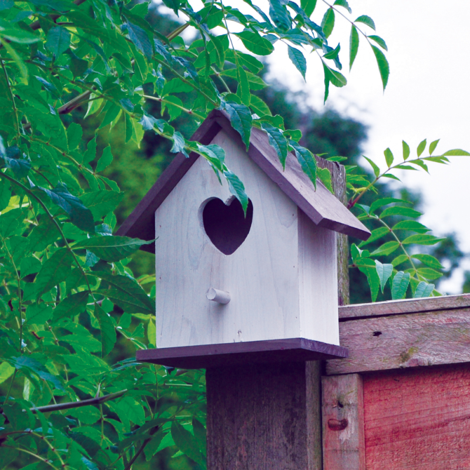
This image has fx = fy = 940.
[request] What's the depth of the white wooden birdhouse near x=242, y=257 in this frame? Use millimetres.
[reply] 747 millimeters
[request] From this vantage point, how far off is the dark brown roof near x=273, y=170? Use millimetres.
[reply] 745 millimeters
[request] Compared to 42 millimeters, is the green leaf near x=111, y=247 wider?
[reply] nope
